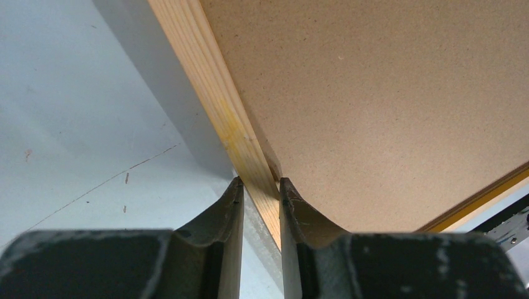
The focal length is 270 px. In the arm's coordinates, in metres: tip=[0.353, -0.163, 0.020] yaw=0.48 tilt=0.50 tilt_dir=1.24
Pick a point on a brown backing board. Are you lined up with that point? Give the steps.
Brown backing board: pixel (382, 83)
Where the gripper would land: (263, 184)
Error right in the picture: about 0.072 m
Error up in the picture: about 0.048 m
Picture right, in the arm's axes = (cos(yaw), sin(yaw)) = (cos(0.48), sin(0.48)) = (0.887, 0.462)
Picture up, in the arm's axes = (-sin(yaw), cos(yaw)) = (-0.462, 0.887)
Move = error right * picture right + error up * picture up = 0.072 * (0.887, 0.462) + 0.048 * (-0.462, 0.887) = (0.042, 0.076) m
Target = tip + move = (0.353, -0.163) + (0.042, 0.076) = (0.395, -0.087) m
Distance to move = sqrt(0.042^2 + 0.076^2) = 0.087 m
Lined up (within 0.02 m)? 0.087 >= 0.02, so no
